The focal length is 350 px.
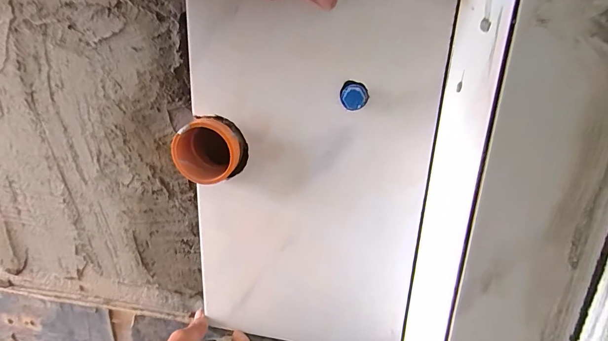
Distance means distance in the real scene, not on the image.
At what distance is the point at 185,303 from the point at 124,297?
0.303 ft

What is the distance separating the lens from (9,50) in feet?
1.329

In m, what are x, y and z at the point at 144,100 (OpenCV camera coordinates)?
(-0.181, -0.080, 0.394)

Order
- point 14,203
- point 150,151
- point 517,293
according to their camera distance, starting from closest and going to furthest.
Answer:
point 517,293 → point 150,151 → point 14,203

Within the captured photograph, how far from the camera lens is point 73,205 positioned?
45.7cm

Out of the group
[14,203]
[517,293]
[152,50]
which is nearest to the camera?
[517,293]

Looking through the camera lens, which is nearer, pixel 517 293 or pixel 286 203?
pixel 517 293

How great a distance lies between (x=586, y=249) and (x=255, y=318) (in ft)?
1.161

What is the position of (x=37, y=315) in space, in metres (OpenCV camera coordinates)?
(-0.387, 0.211, 0.504)

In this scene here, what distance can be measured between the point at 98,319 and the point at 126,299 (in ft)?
0.148

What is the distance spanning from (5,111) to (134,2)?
0.230 metres

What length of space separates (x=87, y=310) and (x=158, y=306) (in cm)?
9.9

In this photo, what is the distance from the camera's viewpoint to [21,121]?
433mm

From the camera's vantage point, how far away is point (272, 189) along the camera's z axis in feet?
1.256

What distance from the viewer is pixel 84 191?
44.7 centimetres

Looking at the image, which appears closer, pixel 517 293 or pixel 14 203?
pixel 517 293

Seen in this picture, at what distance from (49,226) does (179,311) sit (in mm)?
212

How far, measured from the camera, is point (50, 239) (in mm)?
479

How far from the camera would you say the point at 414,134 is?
1.064 feet

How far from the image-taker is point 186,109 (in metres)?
0.389

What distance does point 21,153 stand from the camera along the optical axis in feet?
1.468

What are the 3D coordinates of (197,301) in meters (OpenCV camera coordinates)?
(-0.146, 0.179, 0.473)
